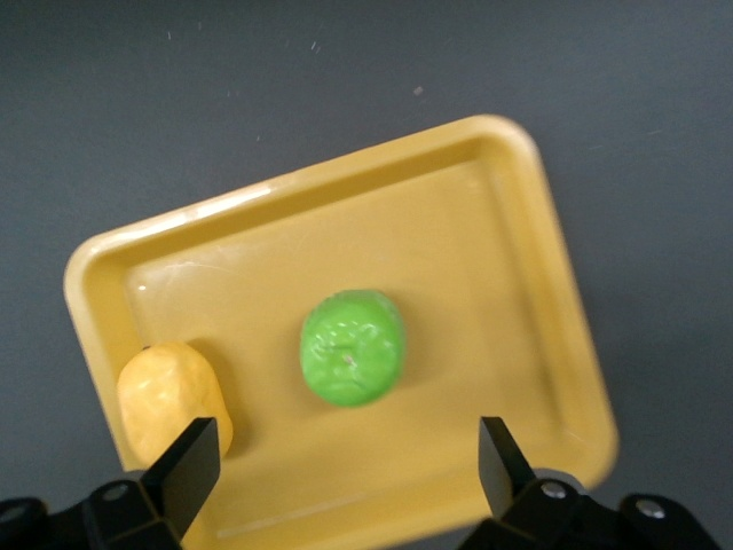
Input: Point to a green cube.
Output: This photo doesn't show any green cube.
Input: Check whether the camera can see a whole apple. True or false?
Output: True
